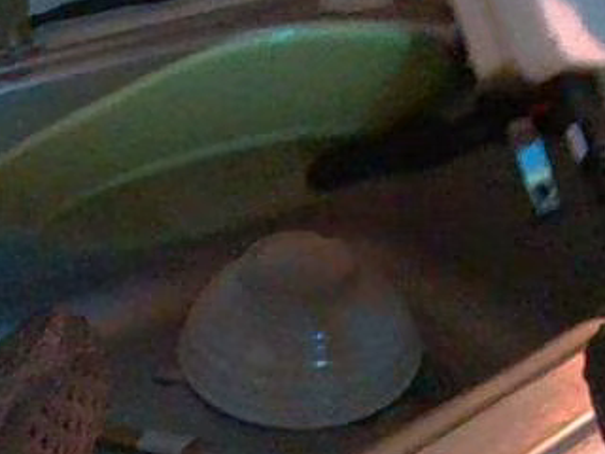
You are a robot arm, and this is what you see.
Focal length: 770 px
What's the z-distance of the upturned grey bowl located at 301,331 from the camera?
45.3 centimetres.
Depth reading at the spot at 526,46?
21.9 centimetres.
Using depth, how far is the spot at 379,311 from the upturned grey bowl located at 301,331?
5.3 centimetres.
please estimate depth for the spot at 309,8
54.5 centimetres.
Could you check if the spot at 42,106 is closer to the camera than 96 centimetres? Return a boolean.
True
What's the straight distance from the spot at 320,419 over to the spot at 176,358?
10.4 centimetres.
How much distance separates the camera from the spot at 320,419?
43.9 centimetres.
